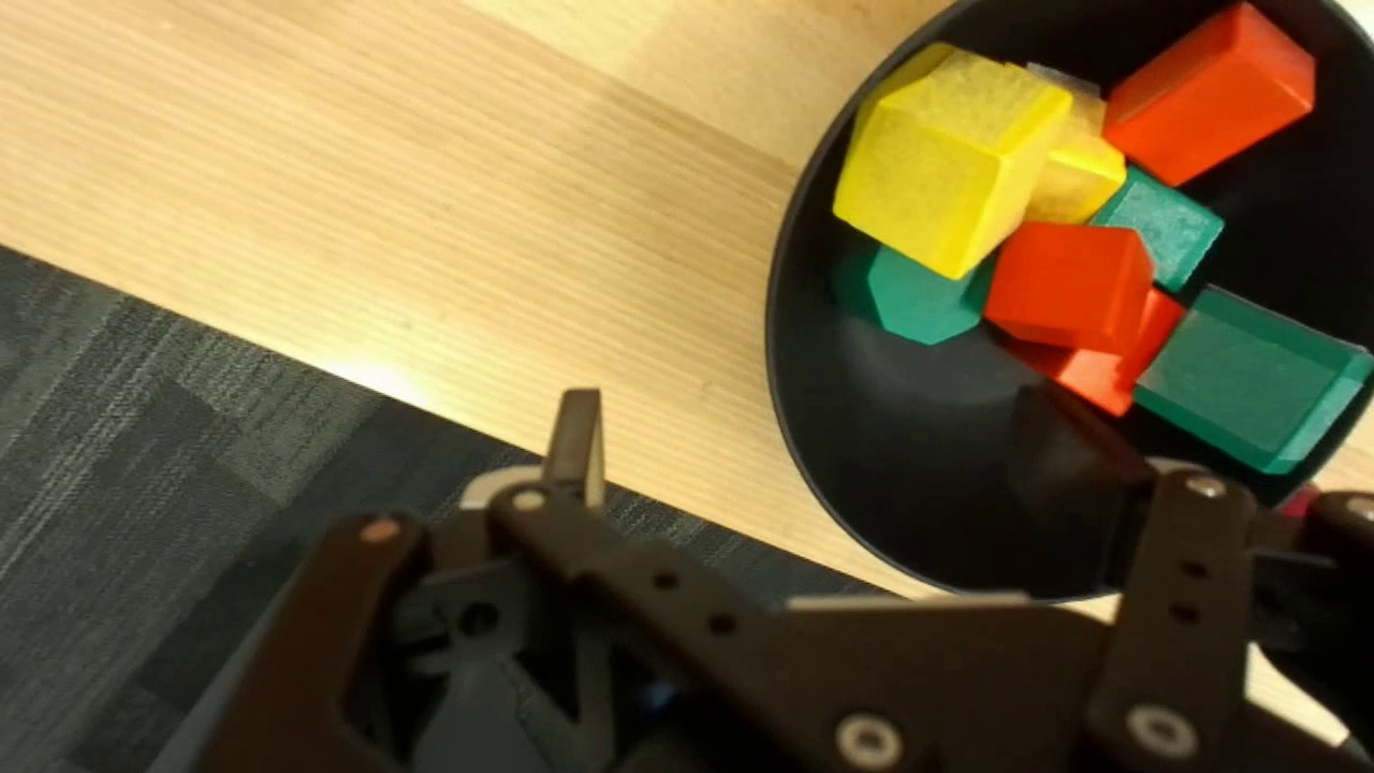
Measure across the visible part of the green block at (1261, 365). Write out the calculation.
Actual span ≈ 3.7 cm
Edge pixels: (1217, 446), (1288, 319)
Span in the image = √((1288 − 1217)² + (446 − 319)²) = 145 px
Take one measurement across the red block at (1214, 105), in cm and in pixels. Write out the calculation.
Actual span ≈ 3.2 cm
Edge pixels: (1172, 46), (1245, 148)
Span in the image = √((1245 − 1172)² + (148 − 46)²) = 125 px
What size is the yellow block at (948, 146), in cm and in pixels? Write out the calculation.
Actual span ≈ 4.8 cm
Edge pixels: (902, 253), (987, 59)
Span in the image = √((987 − 902)² + (253 − 59)²) = 212 px
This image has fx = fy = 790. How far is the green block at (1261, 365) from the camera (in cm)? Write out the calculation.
Depth = focal length × actual span / span in the image = 790 × 3.7 / 145 = 20.2 cm
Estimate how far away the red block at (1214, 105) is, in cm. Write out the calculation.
Depth = focal length × actual span / span in the image = 790 × 3.2 / 125 = 20.2 cm
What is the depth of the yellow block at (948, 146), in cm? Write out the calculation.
Depth = focal length × actual span / span in the image = 790 × 4.8 / 212 = 17.9 cm
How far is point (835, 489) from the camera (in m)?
0.216
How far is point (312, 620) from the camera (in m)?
0.089
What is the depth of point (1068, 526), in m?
0.144
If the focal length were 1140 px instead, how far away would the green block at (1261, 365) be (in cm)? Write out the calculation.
Depth = focal length × actual span / span in the image = 1140 × 3.7 / 145 = 29.1 cm
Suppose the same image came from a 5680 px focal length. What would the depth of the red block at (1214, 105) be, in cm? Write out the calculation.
Depth = focal length × actual span / span in the image = 5680 × 3.2 / 125 = 145.4 cm
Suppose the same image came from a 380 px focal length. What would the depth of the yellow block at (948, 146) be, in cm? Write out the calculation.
Depth = focal length × actual span / span in the image = 380 × 4.8 / 212 = 8.6 cm
